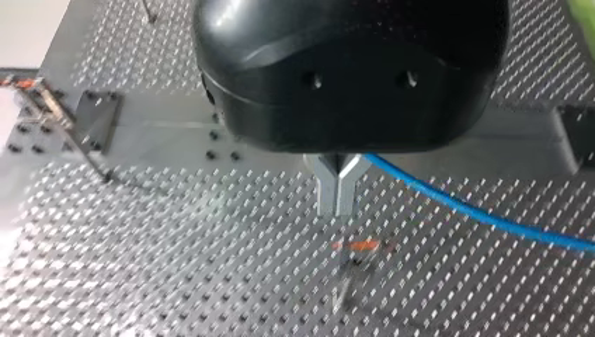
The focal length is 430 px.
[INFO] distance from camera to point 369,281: 44.4 cm
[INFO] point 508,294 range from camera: 43.8 cm
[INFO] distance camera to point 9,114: 57.3 cm
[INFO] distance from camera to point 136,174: 51.0 cm
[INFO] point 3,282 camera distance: 43.8 cm
